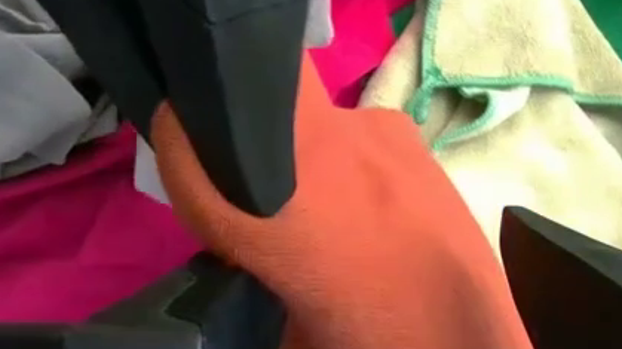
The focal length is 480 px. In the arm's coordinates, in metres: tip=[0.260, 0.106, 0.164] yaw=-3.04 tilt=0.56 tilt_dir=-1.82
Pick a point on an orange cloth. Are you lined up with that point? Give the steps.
Orange cloth: pixel (380, 241)
Where the gripper would land: (400, 222)
Offset right in the picture ≈ -0.009 m
Offset up in the picture ≈ -0.003 m
Picture right, in the arm's axes = (cos(yaw), sin(yaw)) = (cos(-3.04), sin(-3.04)) = (-0.995, -0.101)
Picture up, in the arm's axes = (-sin(yaw), cos(yaw)) = (0.101, -0.995)
Move = offset right × picture right + offset up × picture up = -0.009 × (-0.995, -0.101) + (-0.003) × (0.101, -0.995) = (0.009, 0.004) m
Target = tip + move = (0.260, 0.106) + (0.009, 0.004) = (0.269, 0.110) m
Length of the move = √(0.009² + 0.004²) = 0.010 m
Lined up (within 0.02 m)? 0.010 < 0.02, so yes
